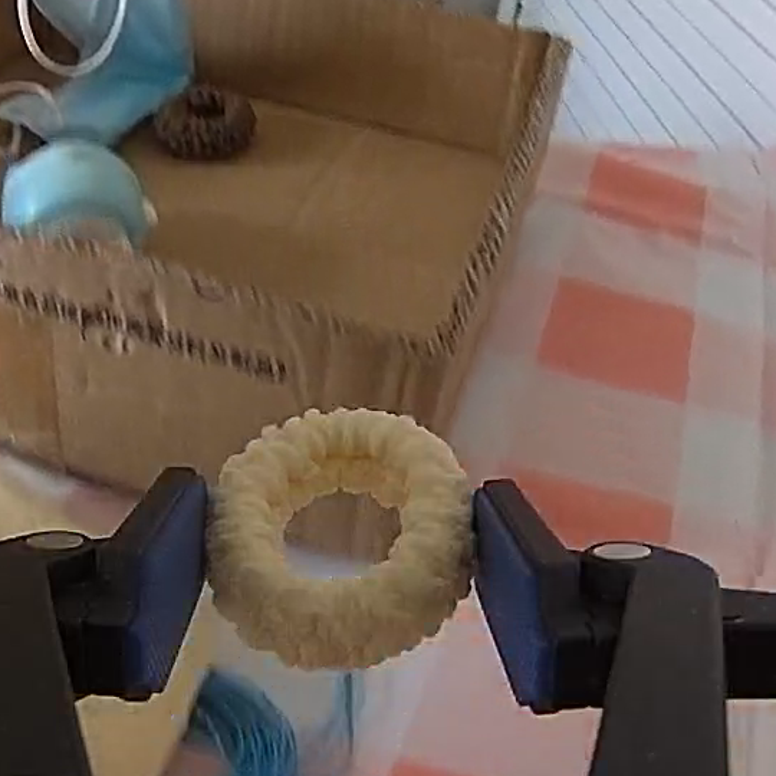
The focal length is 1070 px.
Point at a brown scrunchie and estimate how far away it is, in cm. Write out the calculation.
Position in the image: (206, 125)
Edge pixels: (153, 122), (255, 122)
Apparent size = 255 - 153 = 102 px
Real size ~ 4.1 cm
Distance = focal length * real size / apparent size = 1070 * 4.1 / 102 = 43.0 cm
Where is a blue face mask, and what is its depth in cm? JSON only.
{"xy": [109, 2], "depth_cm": 40.8}
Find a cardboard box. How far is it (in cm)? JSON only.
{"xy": [325, 268], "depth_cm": 36.9}
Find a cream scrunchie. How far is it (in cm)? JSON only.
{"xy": [365, 618], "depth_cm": 13.5}
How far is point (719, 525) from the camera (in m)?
0.304
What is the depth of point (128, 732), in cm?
20.5
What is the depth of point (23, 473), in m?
0.287
